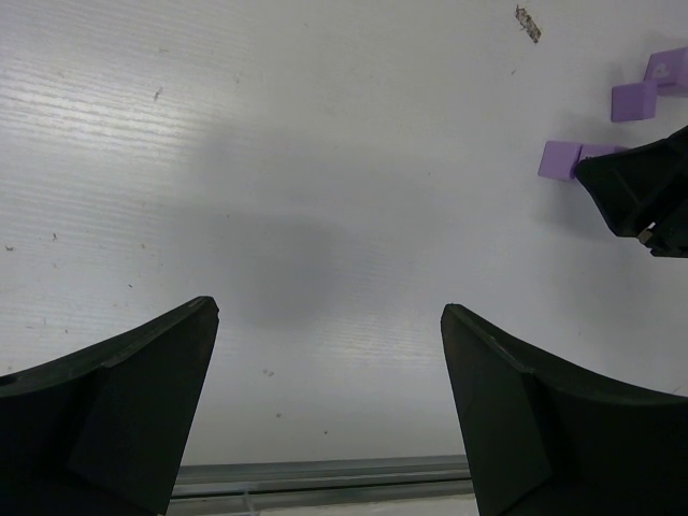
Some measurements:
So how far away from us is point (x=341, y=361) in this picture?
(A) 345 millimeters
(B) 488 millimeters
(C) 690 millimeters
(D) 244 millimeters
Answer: A
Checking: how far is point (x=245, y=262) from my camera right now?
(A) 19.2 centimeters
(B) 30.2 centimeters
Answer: B
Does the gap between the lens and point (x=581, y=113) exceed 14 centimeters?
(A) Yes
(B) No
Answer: A
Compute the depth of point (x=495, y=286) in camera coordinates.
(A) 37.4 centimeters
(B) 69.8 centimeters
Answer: A
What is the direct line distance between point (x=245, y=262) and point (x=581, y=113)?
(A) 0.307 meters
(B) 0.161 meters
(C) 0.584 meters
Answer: A
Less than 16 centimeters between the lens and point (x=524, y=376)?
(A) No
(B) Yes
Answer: B
